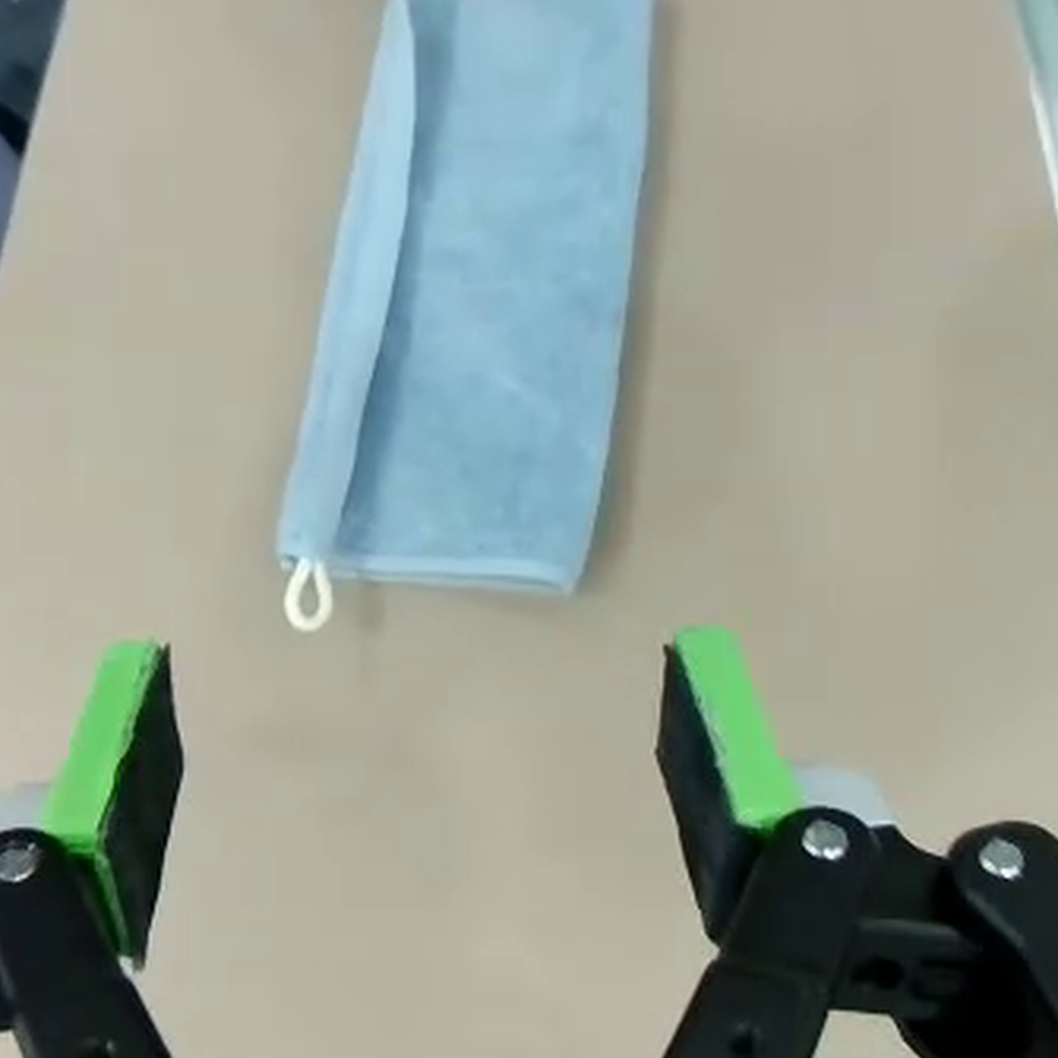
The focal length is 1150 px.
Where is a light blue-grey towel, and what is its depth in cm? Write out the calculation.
Location: (456, 434)
Edge pixels: (331, 269), (624, 318)
Size in pixels = sqrt((624 - 331)^2 + (318 - 269)^2) = 297 px
True size ≈ 15.3 cm
Distance = focal length * true size / size in pixels = 1150 * 15.3 / 297 = 59.2 cm
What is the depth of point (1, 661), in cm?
57.2
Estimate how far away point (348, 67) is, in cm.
64.3
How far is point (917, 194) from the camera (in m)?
0.513
